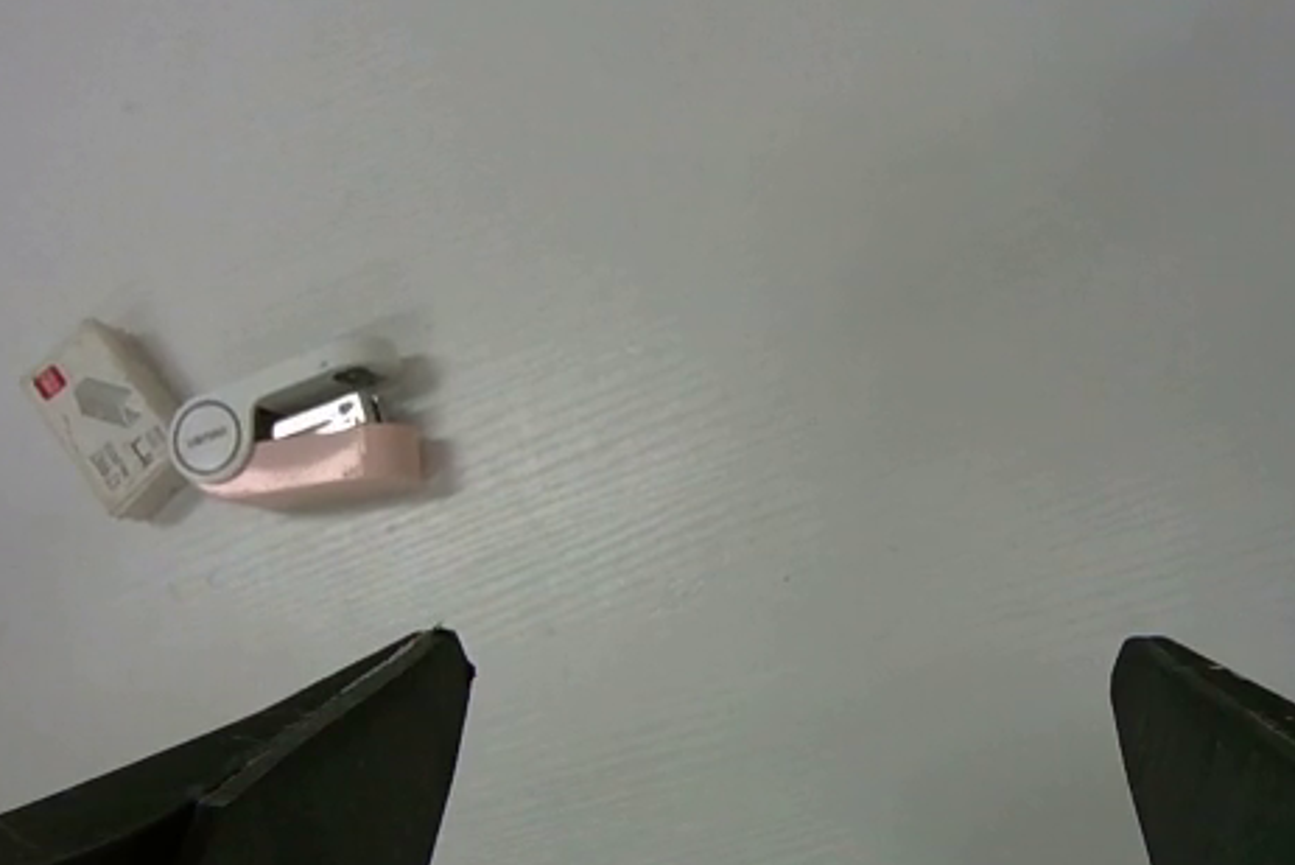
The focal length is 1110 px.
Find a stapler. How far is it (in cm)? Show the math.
Position in the image: (292, 438)
Edge pixels: (178, 467), (380, 413)
Span in pixels = sqrt((380 - 178)^2 + (467 - 413)^2) = 209 px
True span: about 5.8 cm
Depth = focal length * true span / span in pixels = 1110 * 5.8 / 209 = 30.8 cm
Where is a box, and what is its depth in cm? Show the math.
Position in the image: (99, 390)
Edge pixels: (65, 346), (170, 498)
Span in pixels = sqrt((170 - 65)^2 + (498 - 346)^2) = 185 px
True span: about 5.7 cm
Depth = focal length * true span / span in pixels = 1110 * 5.7 / 185 = 34.2 cm
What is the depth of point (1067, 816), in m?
0.274
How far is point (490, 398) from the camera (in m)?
0.317
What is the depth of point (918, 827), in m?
0.280
